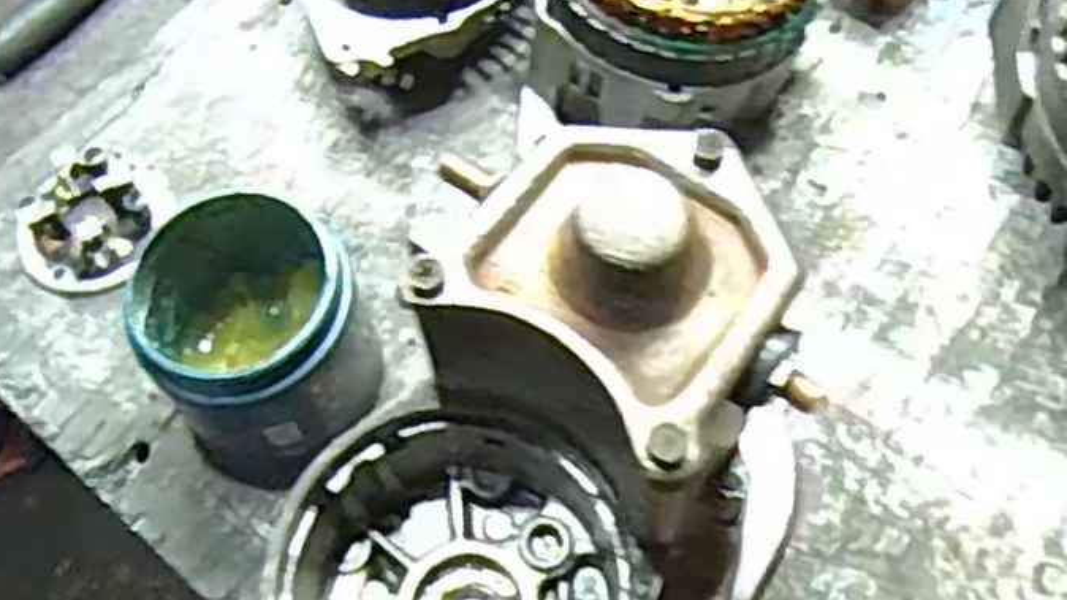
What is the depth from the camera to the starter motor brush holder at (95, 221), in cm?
56.9
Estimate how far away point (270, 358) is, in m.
0.435
